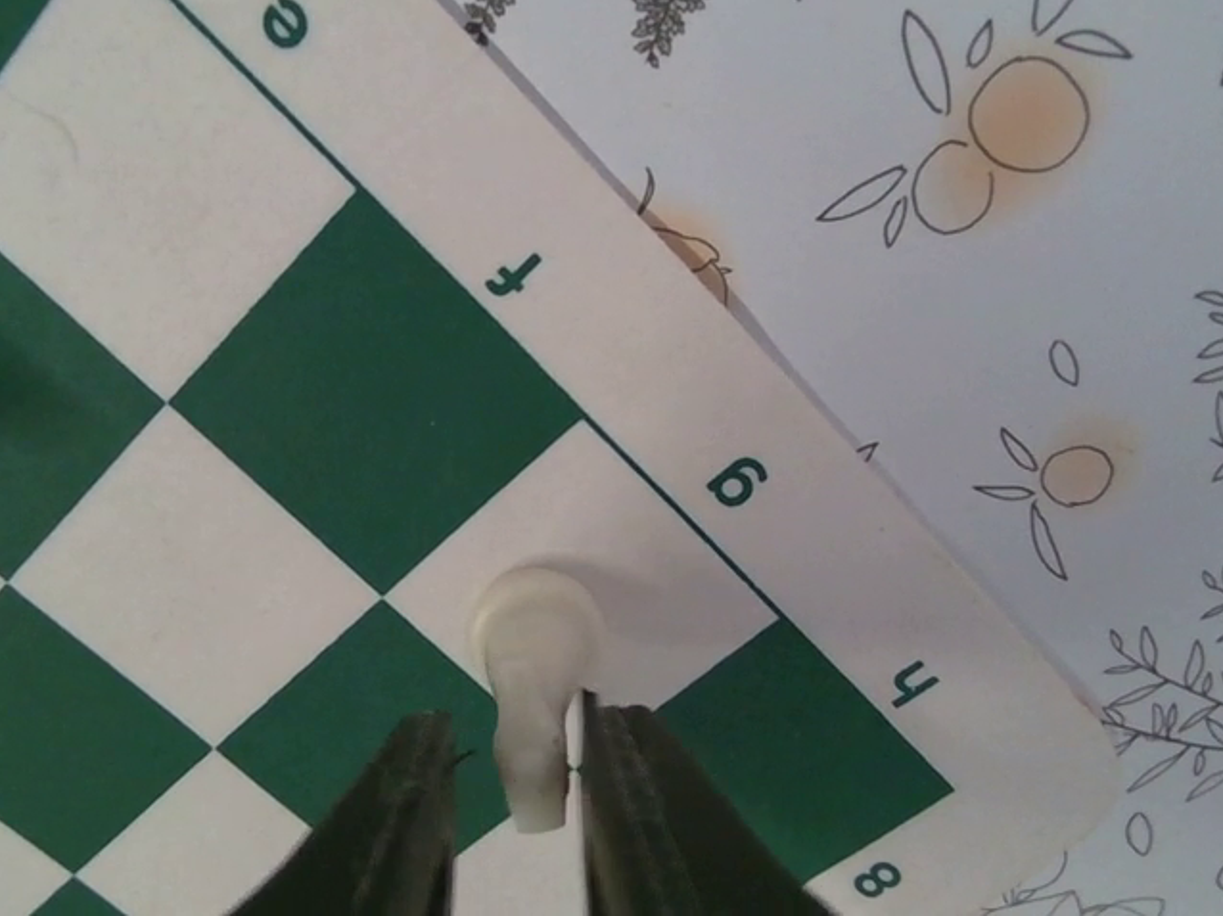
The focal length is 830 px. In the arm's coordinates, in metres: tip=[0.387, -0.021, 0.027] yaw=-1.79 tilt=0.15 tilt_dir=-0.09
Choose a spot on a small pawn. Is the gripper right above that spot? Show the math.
Small pawn: at (539, 623)
Spot straight below the gripper: (534, 755)
Offset right in the picture: about 0.001 m
Offset up in the picture: about 0.010 m
Picture right, in the arm's axes = (cos(yaw), sin(yaw)) = (cos(-1.79), sin(-1.79)) = (-0.217, -0.976)
Picture up, in the arm's axes = (-sin(yaw), cos(yaw)) = (0.976, -0.217)
Move = offset right * picture right + offset up * picture up = 0.001 * (-0.217, -0.976) + 0.010 * (0.976, -0.217) = (0.010, -0.003) m
Goal = tip + move = (0.387, -0.021) + (0.010, -0.003) = (0.397, -0.024) m
Length of the move = sqrt(0.010^2 + (-0.003)^2) = 0.010 m
Lined up (within 0.02 m)? 0.010 < 0.02, so yes
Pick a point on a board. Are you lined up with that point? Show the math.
Board: at (347, 368)
Spot straight below the gripper: (534, 755)
Offset right in the picture: about -0.023 m
Offset up in the picture: about 0.043 m
Picture right, in the arm's axes = (cos(yaw), sin(yaw)) = (cos(-1.79), sin(-1.79)) = (-0.217, -0.976)
Picture up, in the arm's axes = (-sin(yaw), cos(yaw)) = (0.976, -0.217)
Move = offset right * picture right + offset up * picture up = -0.023 * (-0.217, -0.976) + 0.043 * (0.976, -0.217) = (0.047, 0.013) m
Goal = tip + move = (0.387, -0.021) + (0.047, 0.013) = (0.434, -0.008) m
Length of the move = sqrt(0.047^2 + 0.013^2) = 0.049 m
Lined up (within 0.02 m)? 0.049 >= 0.02, so no
